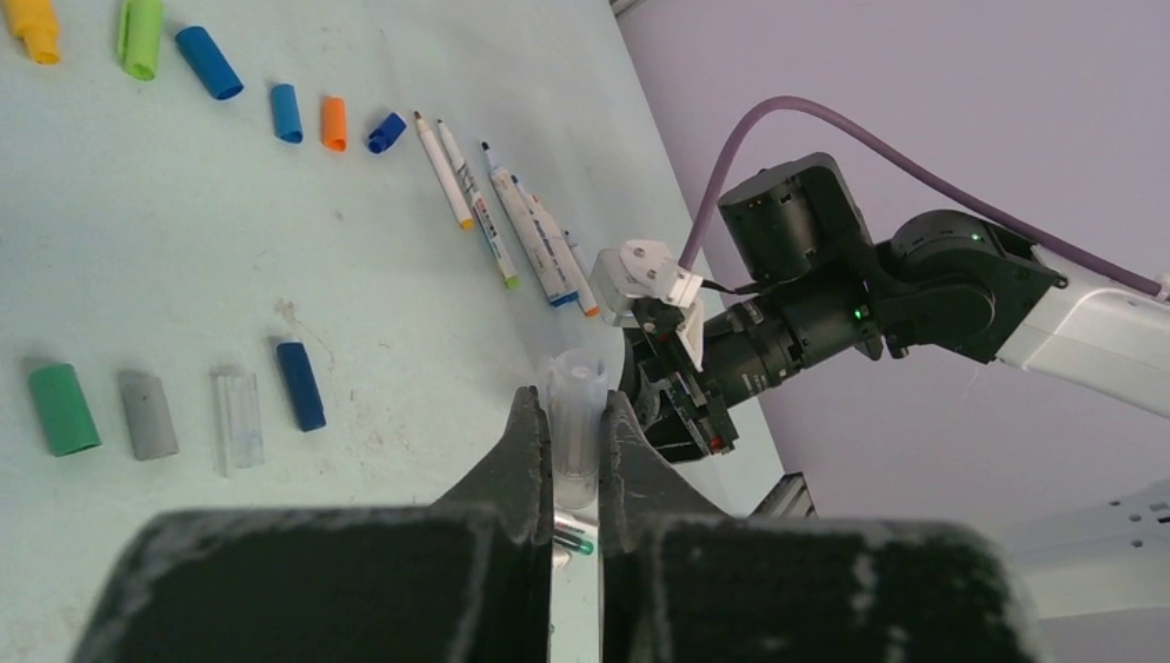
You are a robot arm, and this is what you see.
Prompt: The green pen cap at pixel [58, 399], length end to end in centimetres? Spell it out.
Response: Three centimetres

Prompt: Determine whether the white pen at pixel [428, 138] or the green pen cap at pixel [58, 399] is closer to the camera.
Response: The green pen cap

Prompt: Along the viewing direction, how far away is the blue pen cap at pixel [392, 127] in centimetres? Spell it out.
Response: Thirty-seven centimetres

